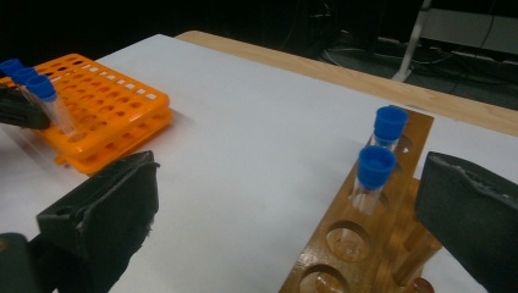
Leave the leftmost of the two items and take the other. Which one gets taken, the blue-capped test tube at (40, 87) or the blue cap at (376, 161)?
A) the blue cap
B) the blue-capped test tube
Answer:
A
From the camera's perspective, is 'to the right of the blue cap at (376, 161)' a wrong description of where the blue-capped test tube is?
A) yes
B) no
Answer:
A
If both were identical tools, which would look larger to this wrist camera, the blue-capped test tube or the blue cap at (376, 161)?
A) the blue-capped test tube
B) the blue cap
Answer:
B
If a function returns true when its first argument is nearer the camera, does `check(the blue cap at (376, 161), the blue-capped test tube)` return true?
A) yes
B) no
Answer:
A
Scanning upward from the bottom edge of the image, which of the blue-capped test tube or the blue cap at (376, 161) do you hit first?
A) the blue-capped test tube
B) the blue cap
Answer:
B
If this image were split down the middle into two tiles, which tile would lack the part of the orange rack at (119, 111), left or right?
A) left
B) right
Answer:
B
